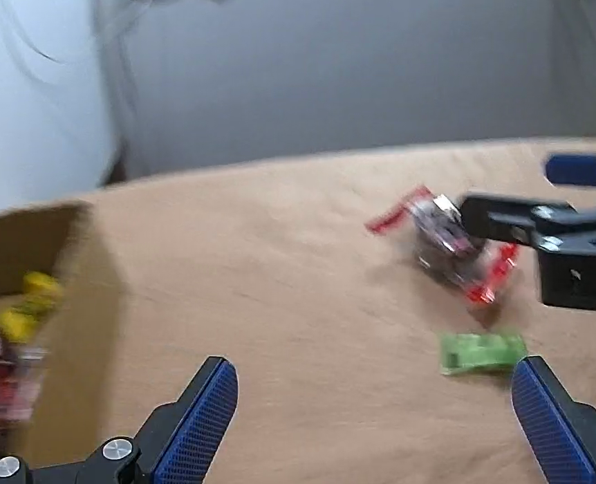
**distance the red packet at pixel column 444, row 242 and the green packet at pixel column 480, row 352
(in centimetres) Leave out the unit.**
6.6

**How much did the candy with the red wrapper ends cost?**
The photo can't show its price.

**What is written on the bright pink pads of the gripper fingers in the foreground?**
Those pads are blue, not pink, and no writing is visible.

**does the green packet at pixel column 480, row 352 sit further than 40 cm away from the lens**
No.

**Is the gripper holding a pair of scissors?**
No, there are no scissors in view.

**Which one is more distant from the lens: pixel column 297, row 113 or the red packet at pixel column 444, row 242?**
pixel column 297, row 113

